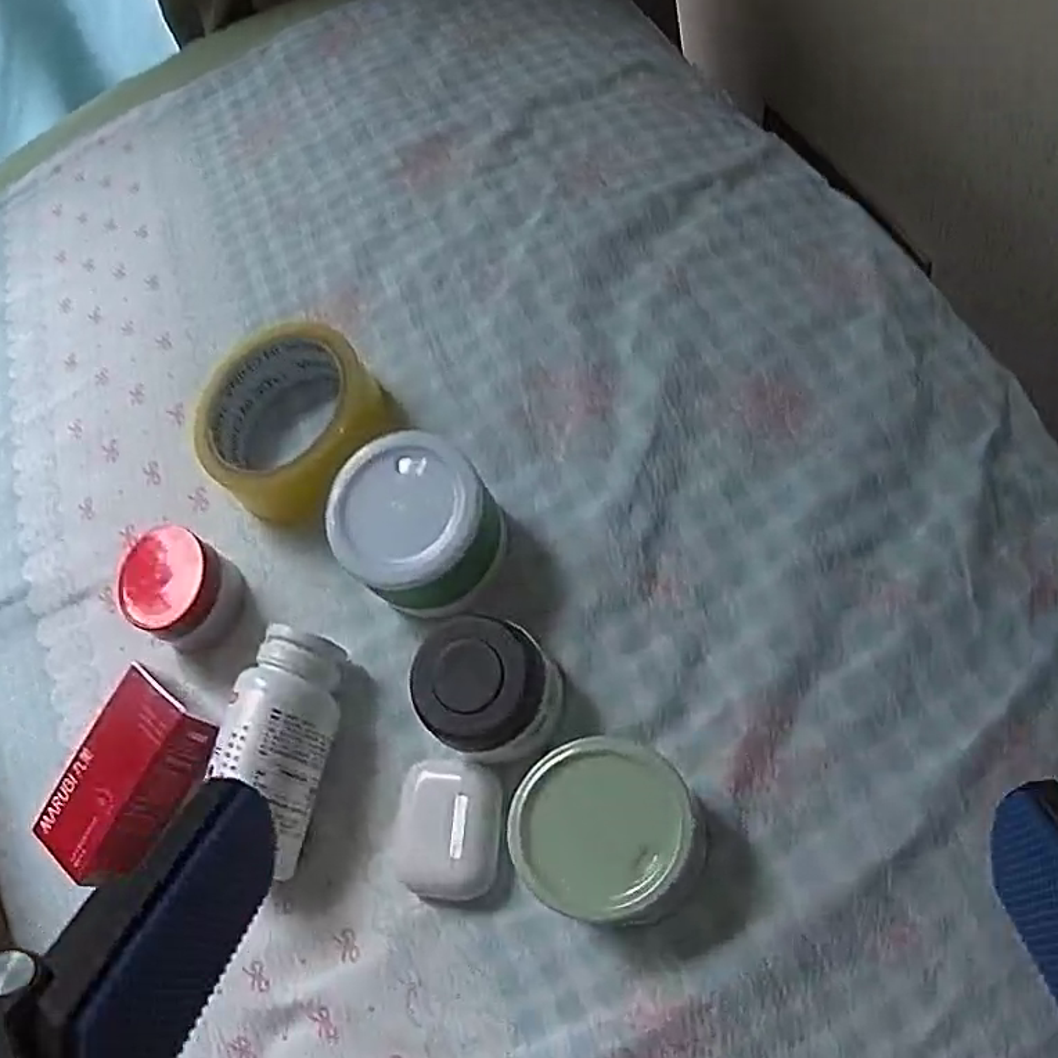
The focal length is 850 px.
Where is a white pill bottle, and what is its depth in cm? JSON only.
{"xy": [281, 731], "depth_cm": 32.3}
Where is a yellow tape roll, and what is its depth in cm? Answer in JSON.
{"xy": [291, 420], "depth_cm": 42.4}
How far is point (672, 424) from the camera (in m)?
0.391
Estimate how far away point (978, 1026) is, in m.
0.275
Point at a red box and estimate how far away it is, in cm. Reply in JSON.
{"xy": [118, 776], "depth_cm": 32.2}
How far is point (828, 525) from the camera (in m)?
0.365
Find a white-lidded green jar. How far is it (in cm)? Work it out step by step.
Location: (416, 524)
Edges: (357, 579), (473, 463)
Apparent size = sqrt((473 - 357)**2 + (579 - 463)**2) = 164 px
Actual size ~ 6.7 cm
Distance from the camera = focal length * actual size / apparent size = 850 * 6.7 / 164 = 34.7 cm
